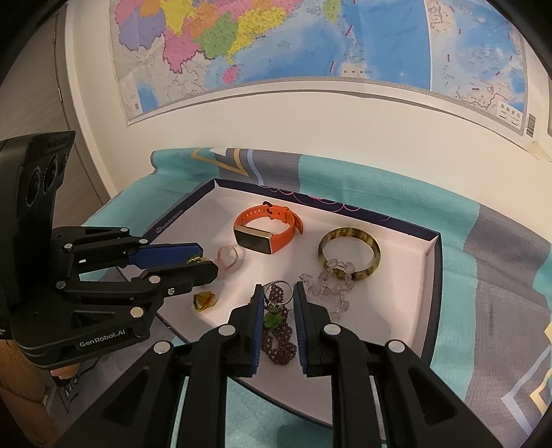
The estimated depth of the point at (423, 89) from the camera is 0.14 m.
The straight-line distance between the point at (353, 143) and the point at (228, 86) is 0.22 m.
The z-distance from the camera to the point at (228, 86) is 0.27 m.
In this image, the depth of the point at (272, 406) is roughly 0.11 m.
The point at (280, 288) is at a depth of 0.18 m.
The depth of the point at (345, 317) is 0.16 m.
The depth at the point at (282, 334) is 0.15 m.
